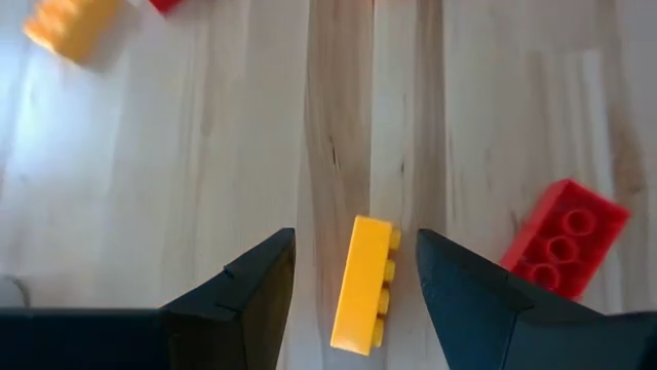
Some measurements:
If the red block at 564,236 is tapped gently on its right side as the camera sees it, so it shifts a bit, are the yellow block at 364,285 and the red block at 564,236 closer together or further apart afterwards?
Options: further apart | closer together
closer together
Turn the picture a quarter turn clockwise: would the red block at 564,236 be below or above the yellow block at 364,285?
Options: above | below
below
